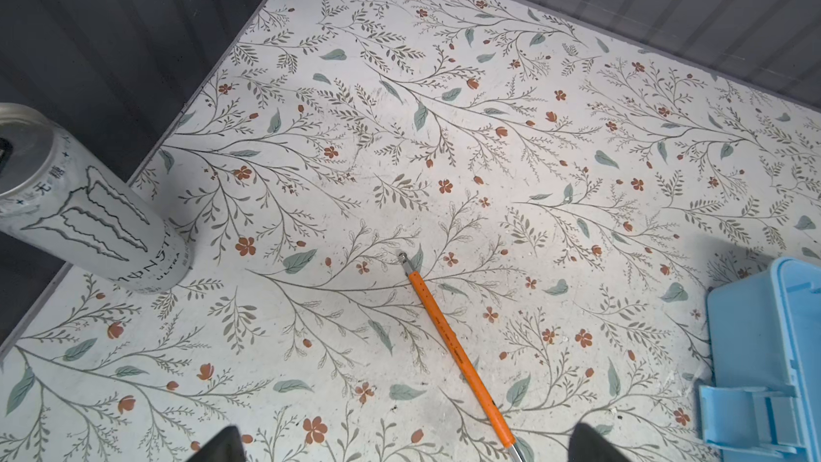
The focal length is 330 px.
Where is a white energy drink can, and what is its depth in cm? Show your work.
Position in the image: (17, 175)
Edges: (39, 248), (84, 148)
Size in the image = √((84 - 39)² + (248 - 148)²) = 110 px
Real size ≈ 5.7 cm
Depth = focal length × real size / size in the image = 330 × 5.7 / 110 = 17.1 cm
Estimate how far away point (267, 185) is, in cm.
33.2
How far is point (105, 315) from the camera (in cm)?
27.3
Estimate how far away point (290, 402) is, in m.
0.27
